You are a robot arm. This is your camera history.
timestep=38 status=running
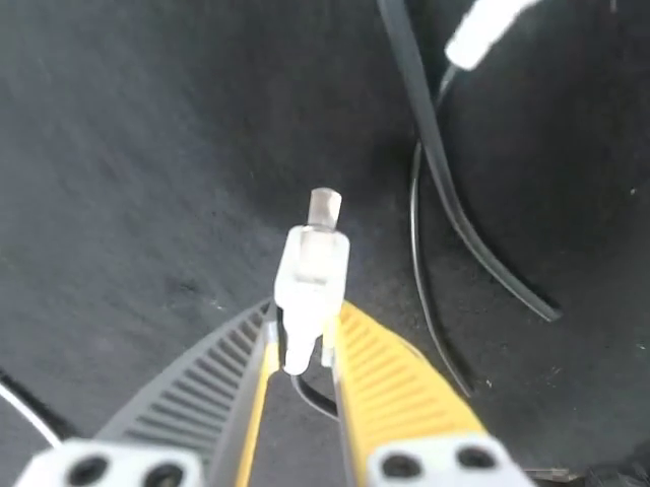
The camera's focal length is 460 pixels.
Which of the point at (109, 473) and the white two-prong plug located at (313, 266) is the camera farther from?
The white two-prong plug located at (313, 266).

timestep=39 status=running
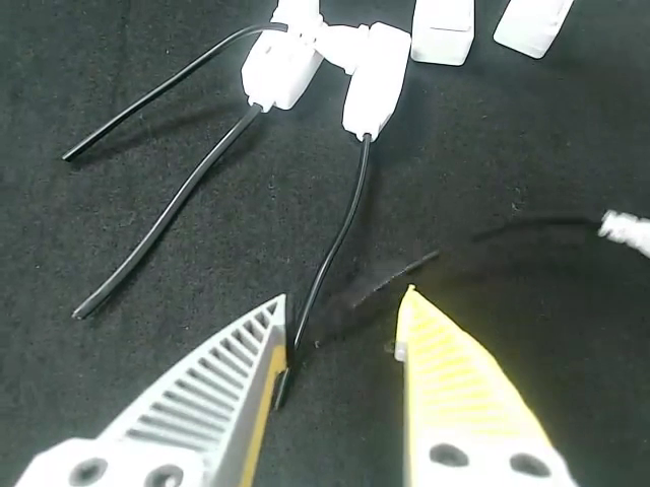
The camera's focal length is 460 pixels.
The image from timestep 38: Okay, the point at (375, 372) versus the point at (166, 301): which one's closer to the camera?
The point at (375, 372).

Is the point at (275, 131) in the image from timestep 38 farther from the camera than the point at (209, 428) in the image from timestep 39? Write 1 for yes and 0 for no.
1

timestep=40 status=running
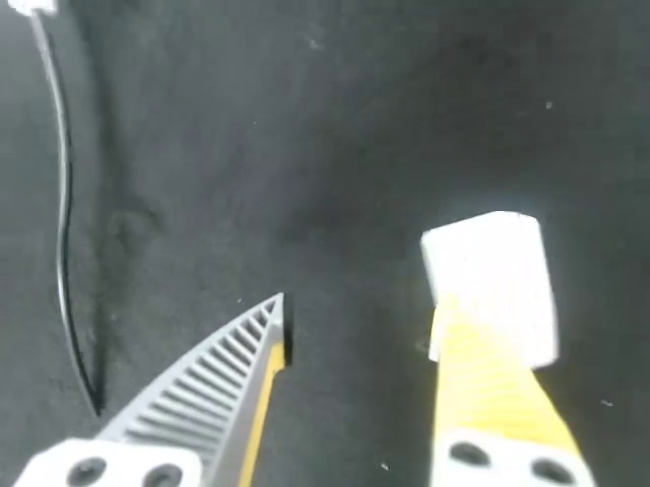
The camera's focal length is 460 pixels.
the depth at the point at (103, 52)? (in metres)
0.148 metres.

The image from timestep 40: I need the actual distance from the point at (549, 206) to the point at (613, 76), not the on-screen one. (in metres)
0.047 metres.

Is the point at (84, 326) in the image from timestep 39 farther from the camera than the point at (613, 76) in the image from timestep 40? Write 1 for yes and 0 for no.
1

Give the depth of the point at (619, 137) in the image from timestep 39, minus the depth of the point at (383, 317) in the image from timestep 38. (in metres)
0.080 metres.

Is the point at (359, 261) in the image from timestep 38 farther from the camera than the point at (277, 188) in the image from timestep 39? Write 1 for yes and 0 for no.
0

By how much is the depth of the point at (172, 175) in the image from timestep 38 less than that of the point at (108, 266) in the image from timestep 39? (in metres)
0.087 metres.

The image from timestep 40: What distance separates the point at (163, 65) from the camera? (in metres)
0.149 metres.

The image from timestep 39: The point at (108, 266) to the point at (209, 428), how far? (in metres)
0.146 metres.

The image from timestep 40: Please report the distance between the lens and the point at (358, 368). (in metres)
0.165 metres.

